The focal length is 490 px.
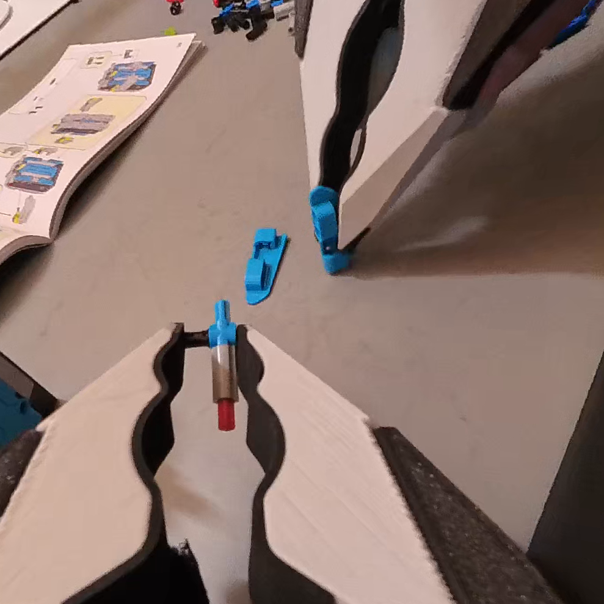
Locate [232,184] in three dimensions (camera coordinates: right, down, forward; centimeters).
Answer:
(-4.0, -6.1, 27.3)

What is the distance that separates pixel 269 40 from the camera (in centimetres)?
35.3

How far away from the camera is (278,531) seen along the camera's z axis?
7.0 centimetres

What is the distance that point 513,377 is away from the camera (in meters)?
0.183

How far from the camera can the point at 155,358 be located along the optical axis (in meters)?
0.112

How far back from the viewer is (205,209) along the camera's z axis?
264 millimetres

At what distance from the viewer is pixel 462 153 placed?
0.841ft

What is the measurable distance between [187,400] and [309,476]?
0.123 m

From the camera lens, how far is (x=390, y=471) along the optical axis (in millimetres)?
86

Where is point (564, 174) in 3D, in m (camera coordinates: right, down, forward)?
(0.104, -0.049, 0.238)

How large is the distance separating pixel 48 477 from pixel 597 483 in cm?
14.1

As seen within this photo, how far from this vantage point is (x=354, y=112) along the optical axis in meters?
0.197

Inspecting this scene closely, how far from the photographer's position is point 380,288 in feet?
0.708

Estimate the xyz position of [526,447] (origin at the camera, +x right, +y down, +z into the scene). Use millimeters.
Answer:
(70, 48, 168)

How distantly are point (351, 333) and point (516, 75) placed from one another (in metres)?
0.100
